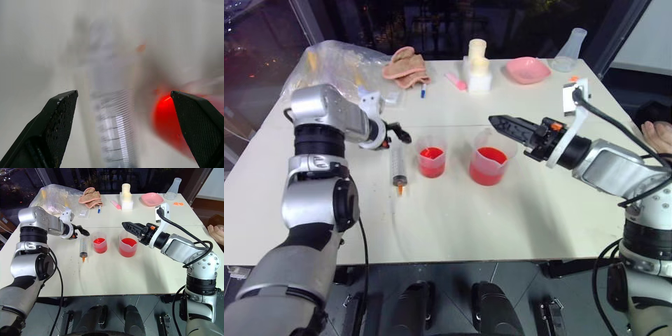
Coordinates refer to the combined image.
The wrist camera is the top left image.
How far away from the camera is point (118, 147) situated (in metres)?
0.166

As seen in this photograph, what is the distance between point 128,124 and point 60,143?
4.43 inches

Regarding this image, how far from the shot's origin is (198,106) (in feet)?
0.233

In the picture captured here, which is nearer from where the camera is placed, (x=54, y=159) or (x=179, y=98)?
(x=54, y=159)

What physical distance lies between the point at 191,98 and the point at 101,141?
0.116 metres

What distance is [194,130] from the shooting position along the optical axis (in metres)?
0.074

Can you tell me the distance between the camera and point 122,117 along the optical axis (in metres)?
0.168

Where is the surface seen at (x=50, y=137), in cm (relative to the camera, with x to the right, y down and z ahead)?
(-2.8, 2.4, 6.1)

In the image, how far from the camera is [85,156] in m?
0.153

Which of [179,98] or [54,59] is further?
[54,59]

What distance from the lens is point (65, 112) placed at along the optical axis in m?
0.078

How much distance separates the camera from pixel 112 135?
0.164m

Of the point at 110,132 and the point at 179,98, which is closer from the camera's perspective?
the point at 179,98

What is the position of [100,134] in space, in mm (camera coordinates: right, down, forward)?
(-14, 58, 159)

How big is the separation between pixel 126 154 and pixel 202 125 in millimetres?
125

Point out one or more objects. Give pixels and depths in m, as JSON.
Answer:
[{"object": "barrel", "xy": [113, 122], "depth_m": 0.164}]

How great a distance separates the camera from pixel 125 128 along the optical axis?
0.555ft

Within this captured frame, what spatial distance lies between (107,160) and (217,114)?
0.136m
